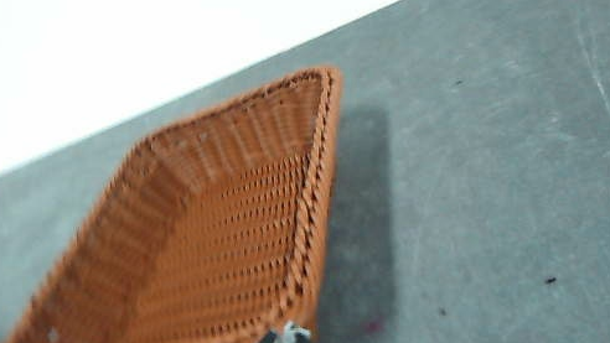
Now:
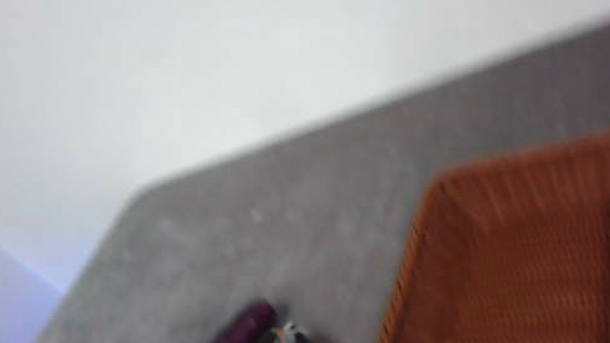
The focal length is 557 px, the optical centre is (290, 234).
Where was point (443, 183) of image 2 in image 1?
[148, 140]
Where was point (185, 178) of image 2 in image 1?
out of view
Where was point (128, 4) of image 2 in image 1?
out of view
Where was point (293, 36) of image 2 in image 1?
[20, 43]
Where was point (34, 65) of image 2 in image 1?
out of view
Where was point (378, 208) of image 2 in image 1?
hidden
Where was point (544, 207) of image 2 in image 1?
[251, 159]
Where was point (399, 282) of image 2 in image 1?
[80, 231]
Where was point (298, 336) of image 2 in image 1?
on the gripper
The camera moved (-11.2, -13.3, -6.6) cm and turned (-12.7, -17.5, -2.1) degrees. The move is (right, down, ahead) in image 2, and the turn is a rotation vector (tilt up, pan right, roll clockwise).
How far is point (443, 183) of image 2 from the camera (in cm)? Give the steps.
Match in image 1: (148, 140)
Lens distortion: small
With the camera's turn undone = (148, 140) rotated by (12.7, 17.5, 2.1) degrees = (324, 8)
Parallax in y = 8 - 183 = -175 px
Pixels from centre = 8 - 234 = -226 px
Depth = (focal length * move down - pixels from centre * move ahead) / parallax = (557 * (-13.3) - (-226) * (-6.6)) / (-175) = (-7408.1 - 1491.6) / (-175) = -8899.7 / (-175) = 50.9 cm
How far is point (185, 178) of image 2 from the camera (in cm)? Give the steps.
Match in image 1: out of view, so can't triangulate
Depth by eye ~ 101.4 cm
